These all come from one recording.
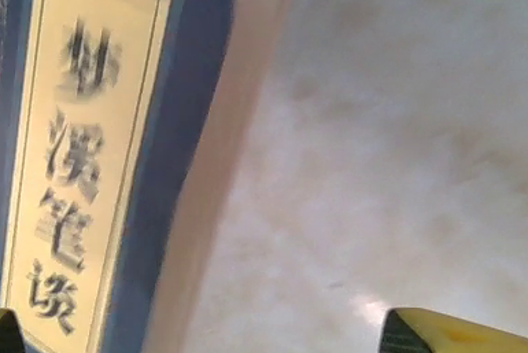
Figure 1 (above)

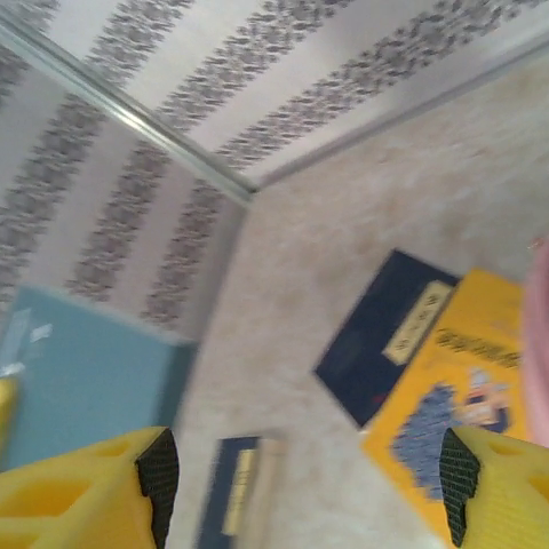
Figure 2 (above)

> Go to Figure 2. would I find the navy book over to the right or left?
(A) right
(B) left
(A)
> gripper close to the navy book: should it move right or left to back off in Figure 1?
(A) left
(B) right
(B)
